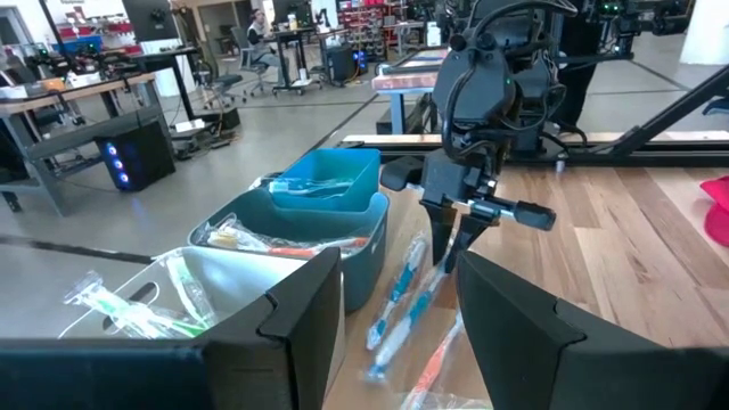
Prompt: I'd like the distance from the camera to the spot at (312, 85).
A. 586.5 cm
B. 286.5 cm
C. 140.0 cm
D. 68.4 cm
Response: A

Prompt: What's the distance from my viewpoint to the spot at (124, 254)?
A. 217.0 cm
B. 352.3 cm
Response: A

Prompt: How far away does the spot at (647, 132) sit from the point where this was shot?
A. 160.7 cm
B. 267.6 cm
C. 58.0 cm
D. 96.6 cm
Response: C

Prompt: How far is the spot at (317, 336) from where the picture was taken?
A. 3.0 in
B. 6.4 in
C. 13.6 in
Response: A

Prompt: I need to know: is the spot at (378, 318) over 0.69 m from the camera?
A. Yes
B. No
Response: B

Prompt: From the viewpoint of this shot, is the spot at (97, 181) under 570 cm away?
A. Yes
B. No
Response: A

